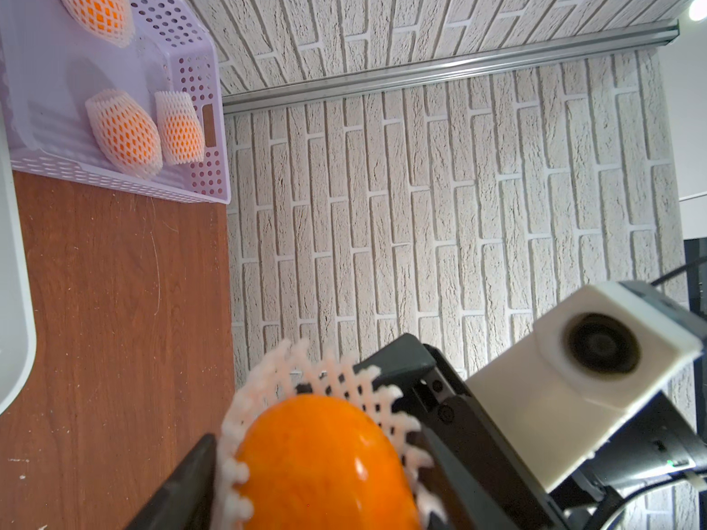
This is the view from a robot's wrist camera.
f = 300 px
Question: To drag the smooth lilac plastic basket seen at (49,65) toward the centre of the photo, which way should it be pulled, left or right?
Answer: right

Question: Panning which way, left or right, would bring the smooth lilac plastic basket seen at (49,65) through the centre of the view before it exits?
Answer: left

